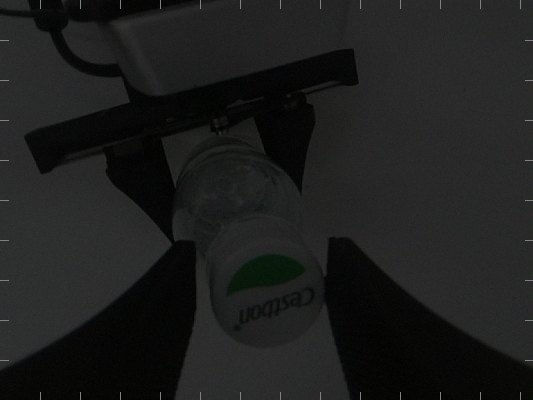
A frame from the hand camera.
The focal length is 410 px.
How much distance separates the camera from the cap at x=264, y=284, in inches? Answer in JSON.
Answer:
{"result_in": 4.1}
